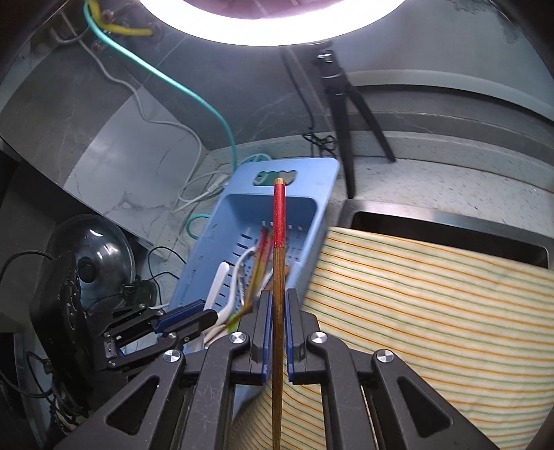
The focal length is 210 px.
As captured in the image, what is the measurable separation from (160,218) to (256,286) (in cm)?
32.7

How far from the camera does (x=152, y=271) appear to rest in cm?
48.8

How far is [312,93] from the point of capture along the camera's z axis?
26.9 cm

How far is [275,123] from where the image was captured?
14.27 inches

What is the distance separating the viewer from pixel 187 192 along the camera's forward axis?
0.503 meters

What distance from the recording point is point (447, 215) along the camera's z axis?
220 millimetres

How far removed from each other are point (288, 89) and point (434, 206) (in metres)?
0.280

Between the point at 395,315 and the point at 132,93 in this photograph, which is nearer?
the point at 395,315

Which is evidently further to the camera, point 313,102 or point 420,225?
point 313,102

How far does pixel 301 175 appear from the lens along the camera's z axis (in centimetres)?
26.0

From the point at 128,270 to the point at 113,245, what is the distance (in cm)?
8.8

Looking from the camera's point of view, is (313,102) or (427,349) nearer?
(427,349)

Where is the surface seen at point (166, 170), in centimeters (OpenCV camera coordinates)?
(-27.1, -17.0, 44.9)

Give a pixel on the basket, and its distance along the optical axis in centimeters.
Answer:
(222, 221), 33.0 centimeters

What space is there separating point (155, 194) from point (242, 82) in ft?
1.045

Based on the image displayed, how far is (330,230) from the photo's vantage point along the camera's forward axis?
252mm

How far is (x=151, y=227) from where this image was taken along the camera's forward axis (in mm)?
445

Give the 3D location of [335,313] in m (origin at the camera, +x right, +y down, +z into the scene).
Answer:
(0.061, 0.078, 0.213)

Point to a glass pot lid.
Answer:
(100,256)
